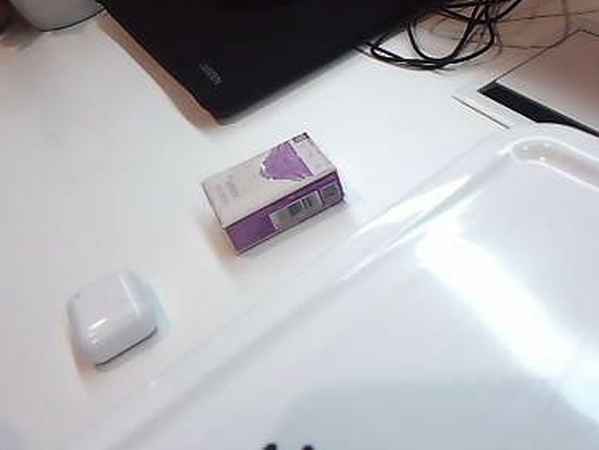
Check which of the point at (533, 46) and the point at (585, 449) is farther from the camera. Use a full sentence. Given the point at (533, 46) and the point at (585, 449), the farther one from the lens is the point at (533, 46).
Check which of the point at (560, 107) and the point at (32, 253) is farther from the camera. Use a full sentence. Given the point at (560, 107) and the point at (32, 253), the farther one from the lens is the point at (32, 253).
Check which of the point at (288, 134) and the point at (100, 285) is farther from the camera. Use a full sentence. Given the point at (288, 134) and the point at (100, 285), the farther one from the lens is the point at (288, 134).
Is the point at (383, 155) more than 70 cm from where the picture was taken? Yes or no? no
